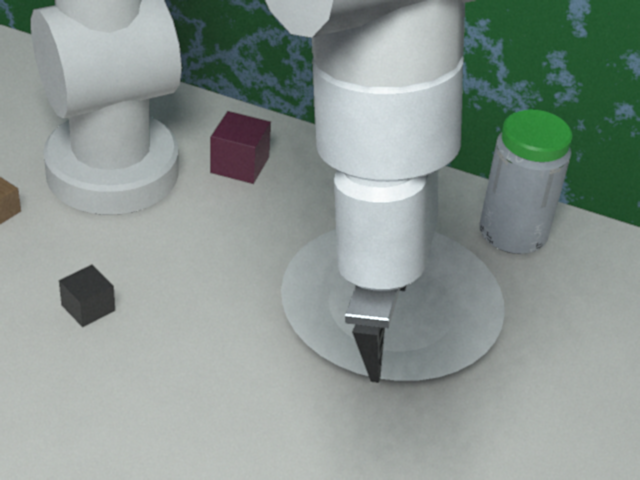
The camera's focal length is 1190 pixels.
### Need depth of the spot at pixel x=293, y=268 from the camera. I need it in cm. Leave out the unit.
103

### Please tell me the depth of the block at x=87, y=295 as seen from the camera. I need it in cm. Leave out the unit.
96

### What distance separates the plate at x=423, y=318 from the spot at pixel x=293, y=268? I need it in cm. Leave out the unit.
12

